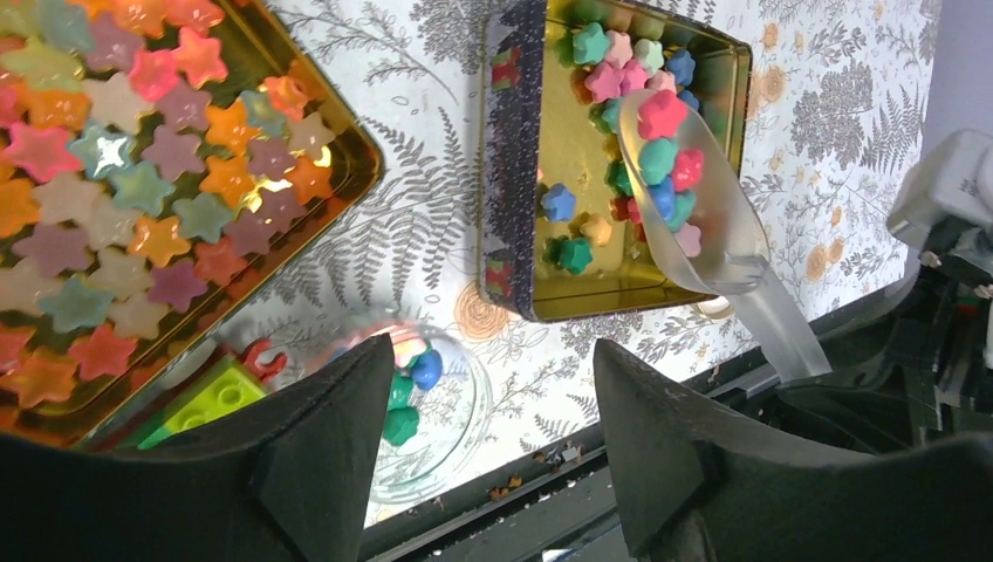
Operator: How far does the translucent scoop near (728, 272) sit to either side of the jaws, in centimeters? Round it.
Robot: It comes to 12 cm to the right.
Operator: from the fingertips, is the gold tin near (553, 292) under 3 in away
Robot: no
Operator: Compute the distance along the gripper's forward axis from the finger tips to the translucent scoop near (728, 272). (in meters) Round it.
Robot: Approx. 0.09 m.
